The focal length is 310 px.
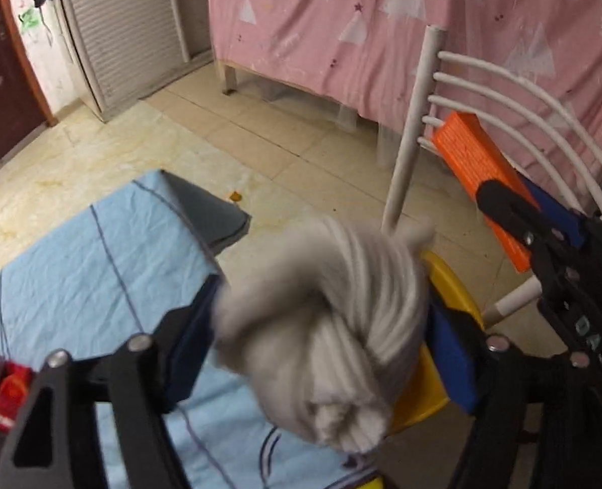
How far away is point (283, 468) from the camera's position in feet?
0.517

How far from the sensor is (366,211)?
47.41 inches

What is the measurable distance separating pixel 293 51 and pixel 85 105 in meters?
1.832

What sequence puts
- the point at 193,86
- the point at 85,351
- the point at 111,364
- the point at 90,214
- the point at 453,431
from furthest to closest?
the point at 193,86, the point at 453,431, the point at 90,214, the point at 85,351, the point at 111,364

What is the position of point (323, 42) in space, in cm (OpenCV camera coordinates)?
(8.6, -83.1, 108.9)

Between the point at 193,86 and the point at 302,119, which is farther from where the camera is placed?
the point at 193,86

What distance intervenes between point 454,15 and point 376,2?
0.310 m

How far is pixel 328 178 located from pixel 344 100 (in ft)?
1.121

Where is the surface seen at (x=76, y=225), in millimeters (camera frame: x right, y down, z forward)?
(-236, -11, 263)

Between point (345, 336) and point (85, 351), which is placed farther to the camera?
point (85, 351)

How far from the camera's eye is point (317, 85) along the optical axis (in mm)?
1234

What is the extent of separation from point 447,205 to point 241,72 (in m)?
1.440

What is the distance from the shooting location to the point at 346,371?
0.288ft

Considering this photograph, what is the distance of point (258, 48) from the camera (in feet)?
4.243

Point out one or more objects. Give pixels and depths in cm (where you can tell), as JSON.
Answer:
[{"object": "small orange scrap", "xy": [236, 196]}, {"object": "blue-covered table", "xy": [77, 276], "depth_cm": 23.3}, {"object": "rolled grey-white sock", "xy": [329, 332], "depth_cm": 9.6}, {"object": "yellow stool", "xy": [450, 291]}]

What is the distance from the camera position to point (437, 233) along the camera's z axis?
1114 millimetres

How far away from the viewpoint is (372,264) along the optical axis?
0.102m

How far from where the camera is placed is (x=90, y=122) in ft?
5.553
